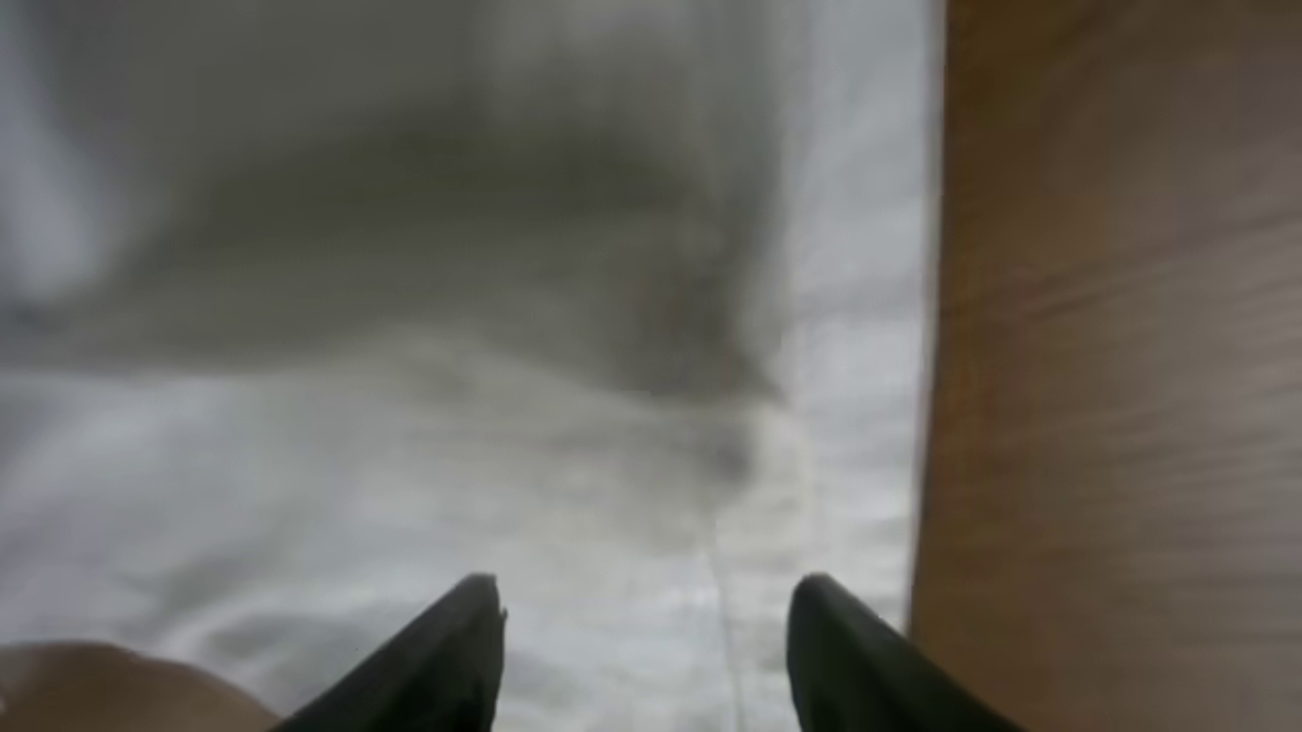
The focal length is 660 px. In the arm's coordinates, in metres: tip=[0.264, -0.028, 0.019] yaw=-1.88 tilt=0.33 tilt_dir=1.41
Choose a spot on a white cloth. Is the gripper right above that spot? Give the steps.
White cloth: pixel (462, 263)
Going straight down, the gripper lands at: (700, 477)
Offset right in the picture ≈ -0.045 m
Offset up in the picture ≈ 0.036 m
Picture right, in the arm's axes = (cos(yaw), sin(yaw)) = (cos(-1.88), sin(-1.88)) = (-0.304, -0.953)
Picture up, in the arm's axes = (-sin(yaw), cos(yaw)) = (0.953, -0.304)
Move = offset right × picture right + offset up × picture up = -0.045 × (-0.304, -0.953) + 0.036 × (0.953, -0.304) = (0.048, 0.032) m
Target = tip + move = (0.264, -0.028) + (0.048, 0.032) = (0.312, 0.004) m
Distance to move = √(0.048² + 0.032²) = 0.058 m
Lined up (within 0.02 m)? 0.058 ≥ 0.02, so no
